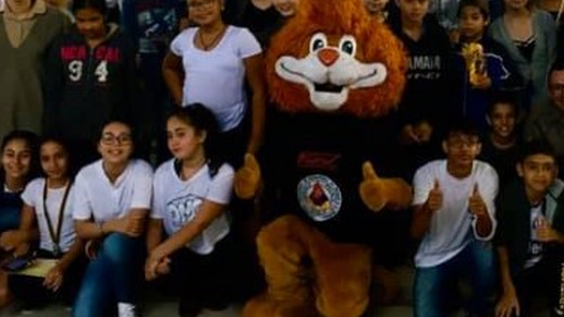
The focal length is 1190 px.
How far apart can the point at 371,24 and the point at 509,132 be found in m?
0.73

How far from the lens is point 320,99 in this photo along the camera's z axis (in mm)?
4482

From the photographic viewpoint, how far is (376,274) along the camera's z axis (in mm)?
4838

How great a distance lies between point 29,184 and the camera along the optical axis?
4.87 m

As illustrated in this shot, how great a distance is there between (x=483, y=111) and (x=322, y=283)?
112cm

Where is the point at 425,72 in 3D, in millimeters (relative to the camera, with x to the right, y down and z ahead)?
(593, -355, 4874)

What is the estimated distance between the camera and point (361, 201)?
180 inches

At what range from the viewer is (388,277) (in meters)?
4.84

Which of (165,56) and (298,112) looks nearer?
(298,112)

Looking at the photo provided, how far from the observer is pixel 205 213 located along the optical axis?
4.67 m

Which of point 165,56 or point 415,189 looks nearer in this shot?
point 415,189

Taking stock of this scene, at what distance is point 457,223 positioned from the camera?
4.57m

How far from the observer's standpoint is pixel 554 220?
4401 millimetres

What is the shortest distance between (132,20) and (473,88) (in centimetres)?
191

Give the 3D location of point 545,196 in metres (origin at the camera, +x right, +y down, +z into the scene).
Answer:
(1.00, 0.15, 4.46)

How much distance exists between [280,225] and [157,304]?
651mm

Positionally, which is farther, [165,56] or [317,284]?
[165,56]

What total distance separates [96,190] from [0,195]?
44cm

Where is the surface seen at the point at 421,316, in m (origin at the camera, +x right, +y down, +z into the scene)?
(0.53, 0.60, 4.48)

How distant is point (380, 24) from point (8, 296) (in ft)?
6.07

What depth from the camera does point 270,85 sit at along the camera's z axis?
471 centimetres
